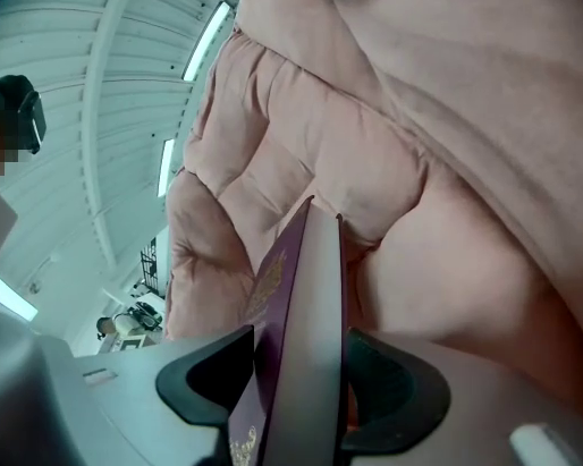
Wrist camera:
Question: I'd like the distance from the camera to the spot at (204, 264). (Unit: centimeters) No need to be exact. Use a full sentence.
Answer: Looking through the camera, the spot at (204, 264) is about 35 centimeters away.

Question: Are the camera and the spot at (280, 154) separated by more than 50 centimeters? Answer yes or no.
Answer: No.

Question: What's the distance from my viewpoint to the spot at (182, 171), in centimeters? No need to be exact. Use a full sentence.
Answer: The camera sees the spot at (182, 171) at a depth of 49 centimeters.

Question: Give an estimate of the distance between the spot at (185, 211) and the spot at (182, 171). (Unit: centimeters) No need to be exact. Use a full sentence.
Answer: The actual distance between the spot at (185, 211) and the spot at (182, 171) is close to 18 centimeters.

